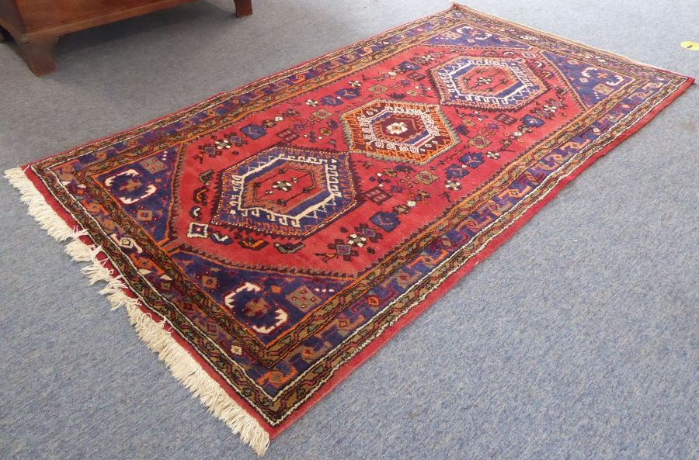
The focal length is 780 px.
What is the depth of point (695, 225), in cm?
219.2
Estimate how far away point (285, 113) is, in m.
2.56
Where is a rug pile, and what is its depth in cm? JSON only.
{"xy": [332, 201], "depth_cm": 220.8}
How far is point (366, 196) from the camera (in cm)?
222.9
